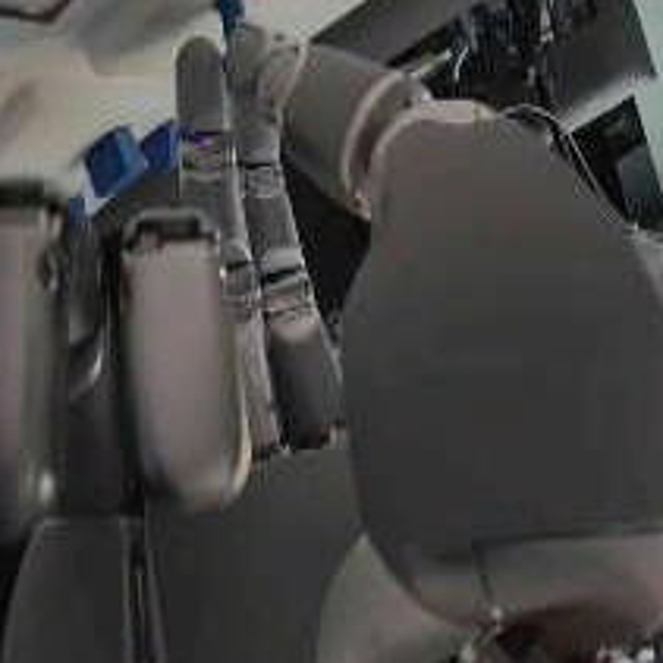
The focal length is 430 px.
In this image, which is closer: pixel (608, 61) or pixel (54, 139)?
Pixel (54, 139).
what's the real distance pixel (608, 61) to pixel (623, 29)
11.0 centimeters.
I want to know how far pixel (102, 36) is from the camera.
9.5 centimeters.
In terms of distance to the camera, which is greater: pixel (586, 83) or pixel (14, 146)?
Pixel (586, 83).
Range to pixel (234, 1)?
10.8 centimeters.
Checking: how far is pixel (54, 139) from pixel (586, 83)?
155.7 centimeters.
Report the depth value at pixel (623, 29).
105.3 centimeters.
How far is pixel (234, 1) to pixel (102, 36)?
4.0 centimeters.
